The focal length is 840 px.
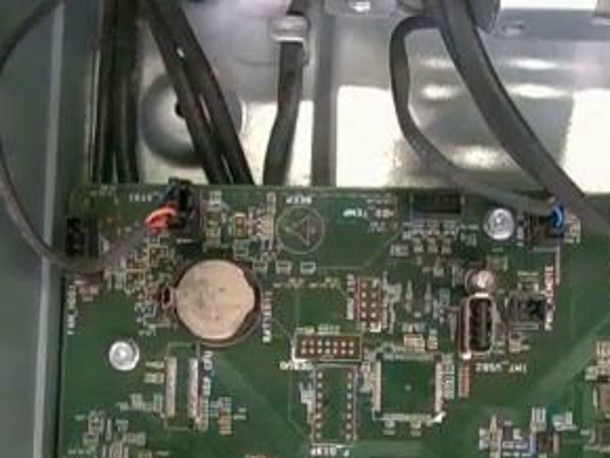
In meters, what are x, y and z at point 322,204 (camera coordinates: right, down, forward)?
(0.005, -0.006, 0.217)

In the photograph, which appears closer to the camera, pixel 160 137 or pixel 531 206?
pixel 531 206

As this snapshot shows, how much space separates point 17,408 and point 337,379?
0.251ft

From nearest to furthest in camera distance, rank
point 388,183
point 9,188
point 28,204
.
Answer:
point 9,188
point 28,204
point 388,183

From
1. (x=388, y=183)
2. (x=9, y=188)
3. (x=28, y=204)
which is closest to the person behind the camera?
(x=9, y=188)

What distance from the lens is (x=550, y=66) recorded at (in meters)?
0.232

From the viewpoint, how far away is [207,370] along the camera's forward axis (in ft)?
0.693

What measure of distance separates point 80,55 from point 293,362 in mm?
101

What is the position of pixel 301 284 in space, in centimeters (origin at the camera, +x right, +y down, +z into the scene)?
(-0.1, 1.4, 21.3)

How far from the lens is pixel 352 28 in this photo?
24.0 cm

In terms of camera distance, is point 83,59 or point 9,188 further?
point 83,59

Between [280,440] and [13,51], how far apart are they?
4.32 inches

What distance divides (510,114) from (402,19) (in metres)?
0.081

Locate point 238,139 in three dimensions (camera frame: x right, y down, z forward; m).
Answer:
(-0.018, -0.024, 0.235)

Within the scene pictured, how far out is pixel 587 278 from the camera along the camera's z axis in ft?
0.679

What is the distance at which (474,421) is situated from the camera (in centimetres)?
20.2

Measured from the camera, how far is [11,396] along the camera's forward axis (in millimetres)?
195

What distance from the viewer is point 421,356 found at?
207 millimetres

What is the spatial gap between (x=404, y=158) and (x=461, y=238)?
0.101 ft

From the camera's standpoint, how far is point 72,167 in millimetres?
228

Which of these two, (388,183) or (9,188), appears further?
(388,183)

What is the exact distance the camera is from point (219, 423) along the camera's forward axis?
208 mm
